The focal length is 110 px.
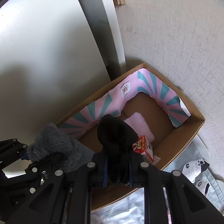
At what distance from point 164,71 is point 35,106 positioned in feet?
0.85

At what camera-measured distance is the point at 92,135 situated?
0.26 meters

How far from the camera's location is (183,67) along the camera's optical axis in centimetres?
12.3

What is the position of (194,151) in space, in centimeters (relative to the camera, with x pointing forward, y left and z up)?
(18.7, -20.1, -9.5)

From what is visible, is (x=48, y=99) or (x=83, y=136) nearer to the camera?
(x=48, y=99)

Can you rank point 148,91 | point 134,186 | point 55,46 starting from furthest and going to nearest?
point 148,91 > point 55,46 > point 134,186

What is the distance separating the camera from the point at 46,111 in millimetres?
201

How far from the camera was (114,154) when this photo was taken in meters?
0.09

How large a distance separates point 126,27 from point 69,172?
0.24 metres

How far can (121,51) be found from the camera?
0.20 meters

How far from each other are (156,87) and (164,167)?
0.522 ft

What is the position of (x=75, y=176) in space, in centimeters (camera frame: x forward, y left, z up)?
(6.0, 2.6, -4.5)

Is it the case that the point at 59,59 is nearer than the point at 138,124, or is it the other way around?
the point at 59,59

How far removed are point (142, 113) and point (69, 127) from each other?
6.80 inches

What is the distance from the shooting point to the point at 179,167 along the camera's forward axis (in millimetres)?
187

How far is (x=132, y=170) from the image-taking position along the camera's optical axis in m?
0.07

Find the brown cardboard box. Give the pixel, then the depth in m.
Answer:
[182, 138], 0.150 m

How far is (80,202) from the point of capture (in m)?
0.04
